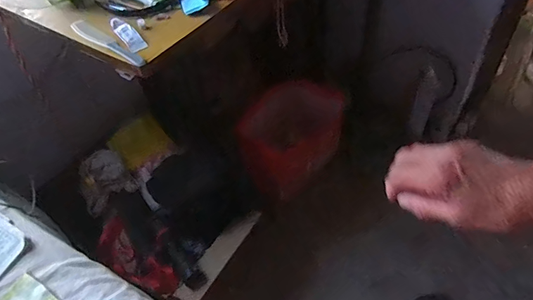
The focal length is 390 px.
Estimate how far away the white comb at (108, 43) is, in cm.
55.9
